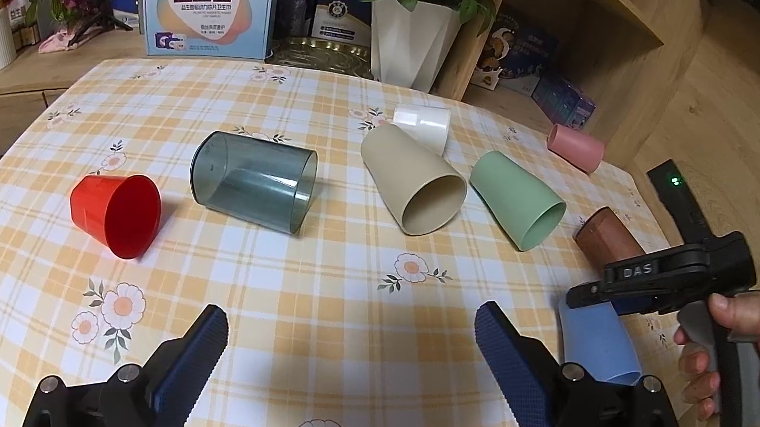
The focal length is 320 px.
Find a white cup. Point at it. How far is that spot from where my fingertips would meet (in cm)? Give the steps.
Where the fingertips would meet: at (348, 298), depth ≈ 13.1 cm
White cup: at (429, 125), depth ≈ 35.5 cm
Forward = object depth − fingertip depth = 35.5 − 13.1 = 22.4 cm
Right of the fingertips ≈ 9.2 cm
Down from the fingertips ≈ -13.8 cm
Straight-line distance = √(forward² + right² + down²) = √(22.4² + 9.2² + (-13.8)²) = 27.9 cm
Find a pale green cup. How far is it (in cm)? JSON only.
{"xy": [528, 210], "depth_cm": 28.3}
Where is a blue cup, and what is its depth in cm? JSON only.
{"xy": [595, 338], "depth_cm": 20.1}
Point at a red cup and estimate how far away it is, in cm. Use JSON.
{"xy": [119, 210], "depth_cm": 19.5}
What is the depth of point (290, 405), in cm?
18.0
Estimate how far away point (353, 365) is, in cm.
20.8
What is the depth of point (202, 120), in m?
0.357
